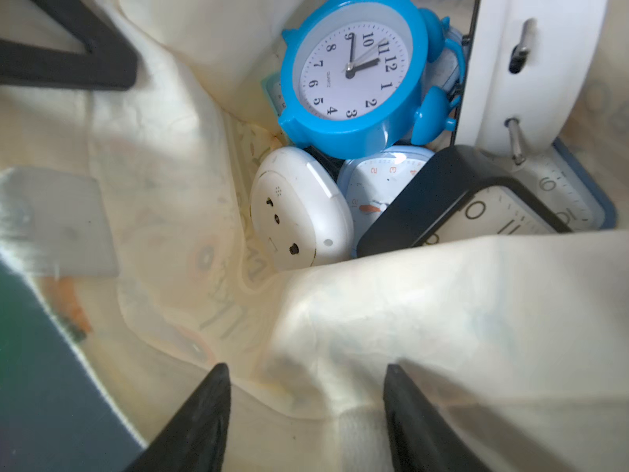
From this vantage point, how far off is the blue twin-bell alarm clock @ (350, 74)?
154 mm
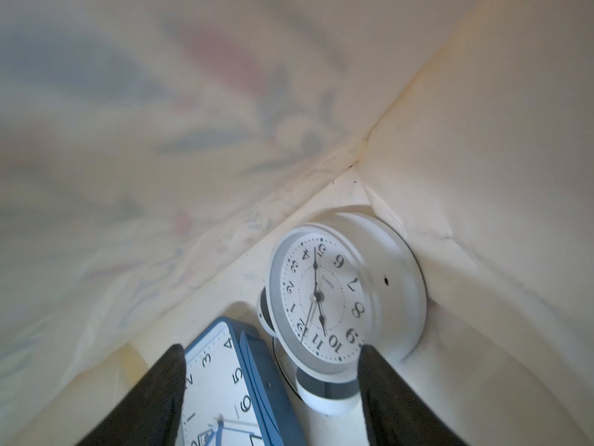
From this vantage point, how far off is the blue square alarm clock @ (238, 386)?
217 mm
